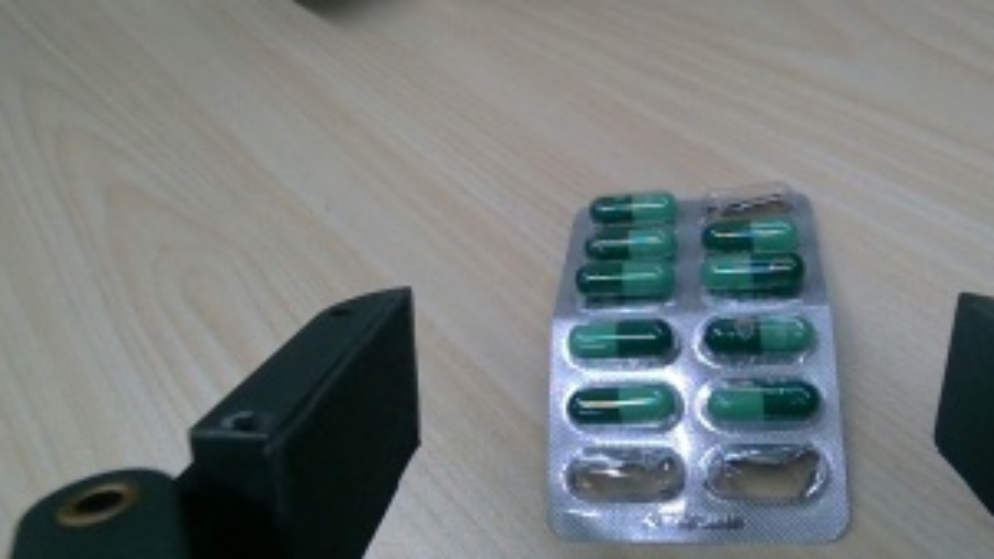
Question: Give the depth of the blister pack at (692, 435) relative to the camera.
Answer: 138 millimeters

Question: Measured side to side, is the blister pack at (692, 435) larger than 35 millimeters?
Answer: Yep

